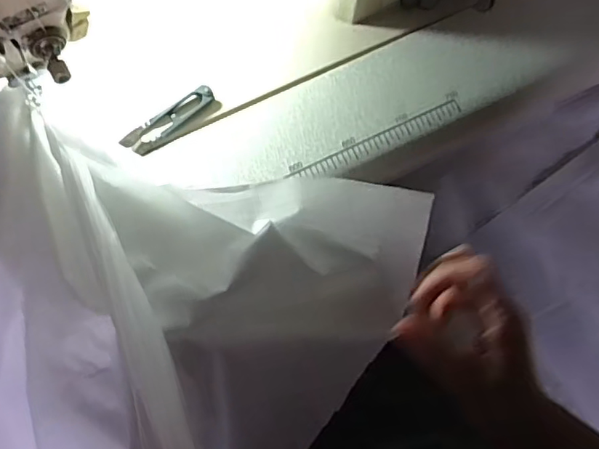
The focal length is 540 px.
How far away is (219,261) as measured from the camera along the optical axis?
1.307 feet

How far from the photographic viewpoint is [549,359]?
73.2cm

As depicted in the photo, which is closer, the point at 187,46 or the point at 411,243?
the point at 411,243

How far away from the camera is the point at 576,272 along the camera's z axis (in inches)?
26.76

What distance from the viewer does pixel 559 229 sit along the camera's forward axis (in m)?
0.69

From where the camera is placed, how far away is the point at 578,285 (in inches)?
26.74

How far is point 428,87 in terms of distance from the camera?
0.50 metres

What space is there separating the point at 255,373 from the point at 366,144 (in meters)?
0.22

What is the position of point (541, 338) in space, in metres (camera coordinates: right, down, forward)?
(0.301, 0.146, 0.727)

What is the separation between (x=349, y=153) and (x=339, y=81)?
0.07m

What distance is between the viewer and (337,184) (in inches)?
14.87

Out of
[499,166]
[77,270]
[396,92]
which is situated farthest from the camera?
[499,166]

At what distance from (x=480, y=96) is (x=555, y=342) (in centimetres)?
37.5

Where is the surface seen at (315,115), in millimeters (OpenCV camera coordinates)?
(11, -95, 477)

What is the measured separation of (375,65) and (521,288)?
0.38m

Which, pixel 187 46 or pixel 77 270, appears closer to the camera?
pixel 77 270

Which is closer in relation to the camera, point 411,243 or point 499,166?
point 411,243

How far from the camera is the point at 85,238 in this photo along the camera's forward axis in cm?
37.6

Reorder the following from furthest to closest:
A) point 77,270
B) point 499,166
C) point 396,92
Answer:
point 499,166 → point 396,92 → point 77,270

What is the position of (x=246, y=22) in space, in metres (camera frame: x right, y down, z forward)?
(-0.054, -0.194, 0.517)

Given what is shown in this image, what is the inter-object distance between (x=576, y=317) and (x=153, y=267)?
0.53 meters

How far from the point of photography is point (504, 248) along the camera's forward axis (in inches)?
28.14

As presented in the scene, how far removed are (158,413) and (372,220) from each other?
19.4cm
